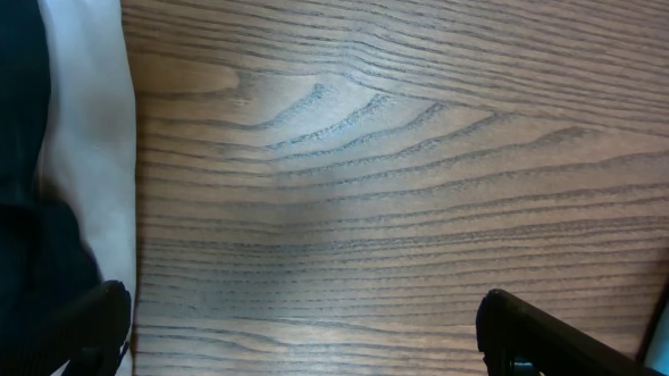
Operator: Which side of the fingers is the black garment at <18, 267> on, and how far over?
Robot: 10.5 cm to the left
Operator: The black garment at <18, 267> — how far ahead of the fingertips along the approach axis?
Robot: 3.4 cm
